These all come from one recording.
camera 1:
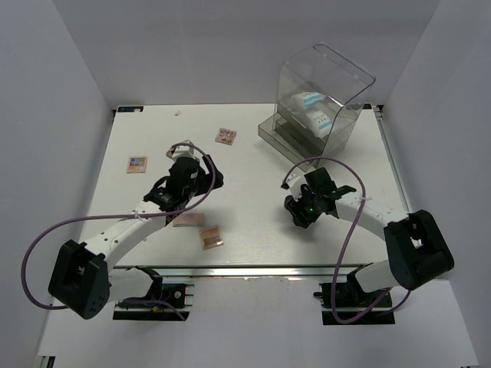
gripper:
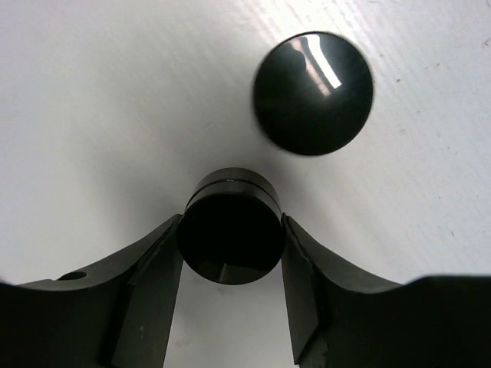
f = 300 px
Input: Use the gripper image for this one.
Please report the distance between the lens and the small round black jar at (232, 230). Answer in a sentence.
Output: The distance between the lens and the small round black jar at (232, 230) is 12.2 cm.
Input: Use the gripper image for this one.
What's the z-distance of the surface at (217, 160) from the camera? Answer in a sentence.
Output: In camera coordinates, the surface at (217, 160) has a depth of 15.2 cm.
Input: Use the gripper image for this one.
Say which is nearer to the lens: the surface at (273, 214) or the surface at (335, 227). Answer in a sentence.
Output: Comparing how far the surface at (273, 214) and the surface at (335, 227) are from the camera, the nearer is the surface at (273, 214).
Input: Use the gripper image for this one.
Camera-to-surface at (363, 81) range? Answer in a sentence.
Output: By my estimate, the surface at (363, 81) is 10.6 cm from the camera.
